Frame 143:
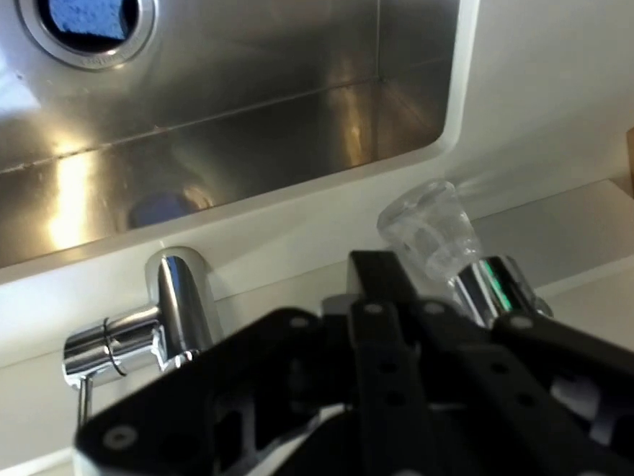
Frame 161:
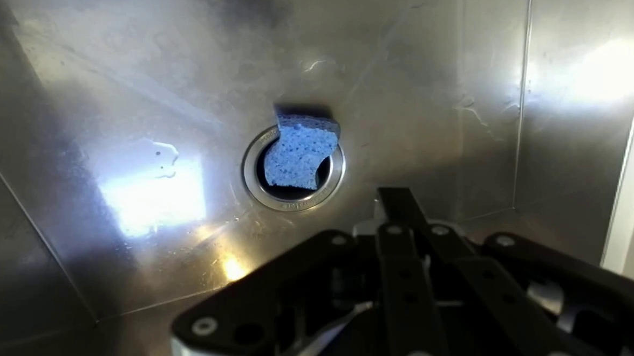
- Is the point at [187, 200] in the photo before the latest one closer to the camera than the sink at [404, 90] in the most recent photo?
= No.
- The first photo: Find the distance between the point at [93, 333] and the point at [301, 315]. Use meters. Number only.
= 0.334
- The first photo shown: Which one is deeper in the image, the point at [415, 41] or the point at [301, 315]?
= point at [415, 41]
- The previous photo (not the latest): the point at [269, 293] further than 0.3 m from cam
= Yes.
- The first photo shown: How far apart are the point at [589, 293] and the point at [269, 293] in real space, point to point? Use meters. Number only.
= 0.314
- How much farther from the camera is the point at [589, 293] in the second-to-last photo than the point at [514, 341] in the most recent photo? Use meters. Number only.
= 0.467
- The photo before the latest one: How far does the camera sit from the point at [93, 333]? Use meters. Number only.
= 0.402
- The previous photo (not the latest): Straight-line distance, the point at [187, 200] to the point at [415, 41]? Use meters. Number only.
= 0.282
